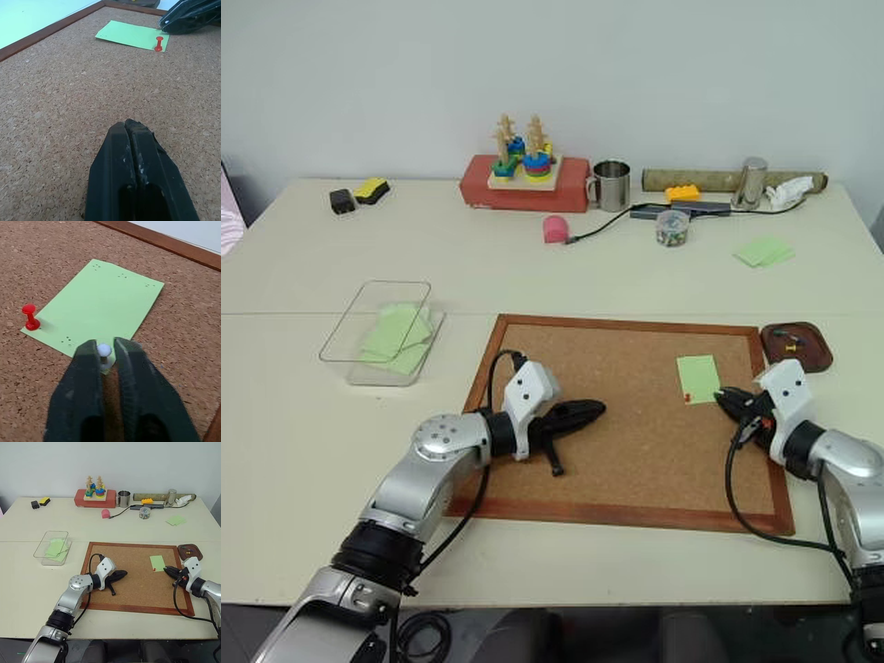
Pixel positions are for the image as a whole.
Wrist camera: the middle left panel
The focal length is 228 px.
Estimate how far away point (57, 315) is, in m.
0.126
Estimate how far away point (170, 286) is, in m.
0.145
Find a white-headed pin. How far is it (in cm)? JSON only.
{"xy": [103, 350], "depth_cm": 9.2}
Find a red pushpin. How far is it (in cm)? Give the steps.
Position in the image: (30, 316)
Endpoints: (27, 304), (34, 330)
Span in pixels = sqrt((34 - 27)**2 + (330 - 304)**2) = 27 px
True span ~ 1.4 cm
Distance from the camera = focal length * true span / span in pixels = 228 * 1.4 / 27 = 11.8 cm
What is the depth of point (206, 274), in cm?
15.3
